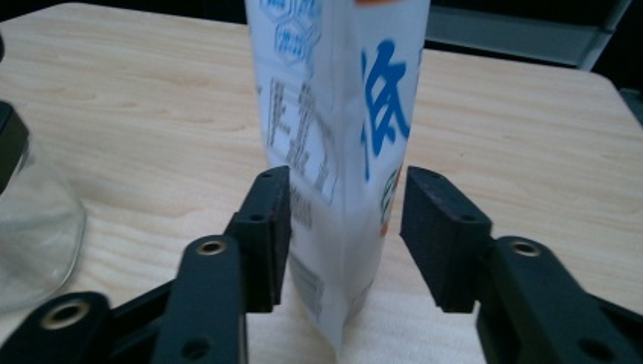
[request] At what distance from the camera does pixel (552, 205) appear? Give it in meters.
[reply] 0.226 m.
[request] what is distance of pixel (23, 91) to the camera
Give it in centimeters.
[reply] 33.4 cm.
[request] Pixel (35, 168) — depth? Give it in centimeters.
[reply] 25.0 cm.
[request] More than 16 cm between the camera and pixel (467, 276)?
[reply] No.
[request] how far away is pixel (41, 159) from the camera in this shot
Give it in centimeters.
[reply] 25.7 cm.
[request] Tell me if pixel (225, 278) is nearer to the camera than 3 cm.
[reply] No.
